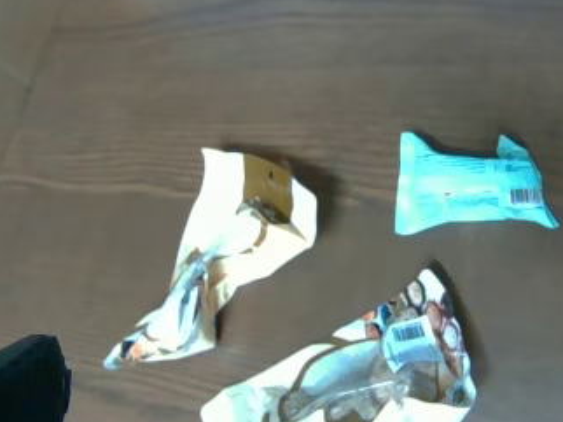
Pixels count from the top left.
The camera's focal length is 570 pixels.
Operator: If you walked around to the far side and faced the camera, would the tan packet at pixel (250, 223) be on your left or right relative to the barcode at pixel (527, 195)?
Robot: right
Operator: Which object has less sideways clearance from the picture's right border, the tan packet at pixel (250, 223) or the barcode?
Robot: the barcode
